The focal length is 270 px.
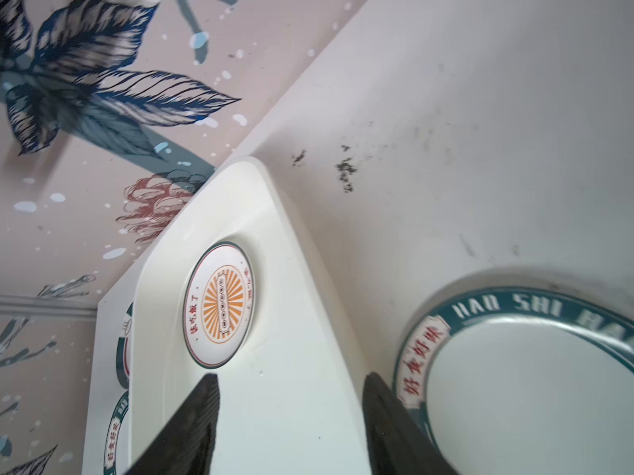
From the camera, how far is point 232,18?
1.221 ft

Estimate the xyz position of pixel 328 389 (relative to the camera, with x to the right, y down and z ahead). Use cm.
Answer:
(1.0, 15.0, 28.7)

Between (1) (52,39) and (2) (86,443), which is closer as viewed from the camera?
(1) (52,39)

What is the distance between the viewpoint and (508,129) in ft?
0.850

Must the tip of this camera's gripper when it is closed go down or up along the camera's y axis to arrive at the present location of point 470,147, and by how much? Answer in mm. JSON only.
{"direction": "up", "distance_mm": 131}

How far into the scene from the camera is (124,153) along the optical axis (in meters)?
0.465

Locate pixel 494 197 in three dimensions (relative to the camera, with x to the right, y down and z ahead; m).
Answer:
(0.154, -0.033, 0.251)

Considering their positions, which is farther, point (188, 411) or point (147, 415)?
point (147, 415)

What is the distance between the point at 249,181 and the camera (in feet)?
1.193

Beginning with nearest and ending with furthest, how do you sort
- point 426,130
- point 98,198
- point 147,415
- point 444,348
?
point 444,348
point 426,130
point 147,415
point 98,198

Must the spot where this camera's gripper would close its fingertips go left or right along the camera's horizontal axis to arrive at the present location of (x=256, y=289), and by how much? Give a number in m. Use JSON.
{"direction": "left", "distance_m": 0.079}

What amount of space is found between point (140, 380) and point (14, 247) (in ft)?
1.570

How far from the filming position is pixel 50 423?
597 millimetres

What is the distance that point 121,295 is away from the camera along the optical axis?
2.175 ft

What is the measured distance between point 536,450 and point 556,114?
241 mm

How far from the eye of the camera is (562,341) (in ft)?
0.681

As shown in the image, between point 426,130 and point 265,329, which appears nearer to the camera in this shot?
point 426,130

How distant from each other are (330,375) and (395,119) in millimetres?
282

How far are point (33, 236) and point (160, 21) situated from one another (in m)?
0.521

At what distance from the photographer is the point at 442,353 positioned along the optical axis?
9.37 inches

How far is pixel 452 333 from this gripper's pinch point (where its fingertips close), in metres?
0.187

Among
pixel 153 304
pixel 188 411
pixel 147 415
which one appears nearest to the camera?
pixel 188 411

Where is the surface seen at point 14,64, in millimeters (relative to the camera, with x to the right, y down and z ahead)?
(-412, -220, 318)

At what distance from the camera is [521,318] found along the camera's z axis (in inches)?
8.68

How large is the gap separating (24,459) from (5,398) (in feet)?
0.446

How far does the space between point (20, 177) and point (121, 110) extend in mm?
233

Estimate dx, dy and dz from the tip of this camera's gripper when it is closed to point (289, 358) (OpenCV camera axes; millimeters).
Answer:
(-24, 87, 229)
